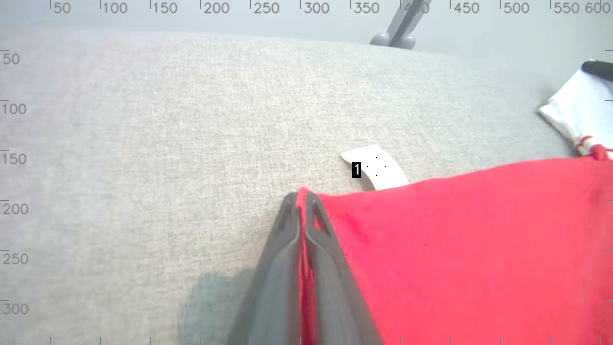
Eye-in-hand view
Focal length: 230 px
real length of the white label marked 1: 3.1 cm
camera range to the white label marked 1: 12.6 cm
